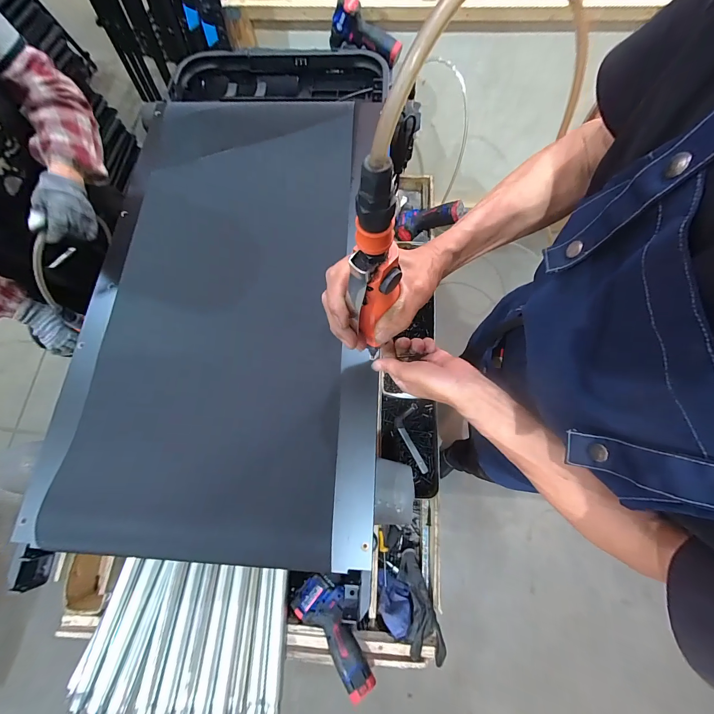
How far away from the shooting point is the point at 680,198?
19.7cm

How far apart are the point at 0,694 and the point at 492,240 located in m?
2.166

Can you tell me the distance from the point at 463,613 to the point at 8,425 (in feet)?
6.862

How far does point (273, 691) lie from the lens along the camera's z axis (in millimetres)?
584

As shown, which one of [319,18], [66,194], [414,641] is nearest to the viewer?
[66,194]

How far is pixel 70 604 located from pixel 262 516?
2.004ft

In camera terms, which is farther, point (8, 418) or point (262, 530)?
point (8, 418)

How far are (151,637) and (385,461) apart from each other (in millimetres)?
607

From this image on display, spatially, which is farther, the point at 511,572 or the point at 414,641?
the point at 511,572

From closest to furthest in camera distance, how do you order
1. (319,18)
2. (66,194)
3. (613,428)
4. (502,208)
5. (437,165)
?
1. (613,428)
2. (502,208)
3. (66,194)
4. (319,18)
5. (437,165)

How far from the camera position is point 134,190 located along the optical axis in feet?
1.987

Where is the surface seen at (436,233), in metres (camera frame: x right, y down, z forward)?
(0.233, -0.360, 0.938)

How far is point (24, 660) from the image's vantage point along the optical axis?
49.32 inches

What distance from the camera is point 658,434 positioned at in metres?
0.221

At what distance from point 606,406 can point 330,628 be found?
646 mm

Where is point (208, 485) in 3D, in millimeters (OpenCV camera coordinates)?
(-219, 190, 473)

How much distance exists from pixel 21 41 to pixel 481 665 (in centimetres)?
204.4

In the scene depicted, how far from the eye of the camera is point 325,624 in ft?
2.015

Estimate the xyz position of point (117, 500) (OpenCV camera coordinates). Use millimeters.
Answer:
(-331, 198, 444)

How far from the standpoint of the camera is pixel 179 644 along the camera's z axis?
1.998 ft

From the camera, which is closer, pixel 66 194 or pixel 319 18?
pixel 66 194

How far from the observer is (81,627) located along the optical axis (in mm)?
662

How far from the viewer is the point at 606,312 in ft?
0.793
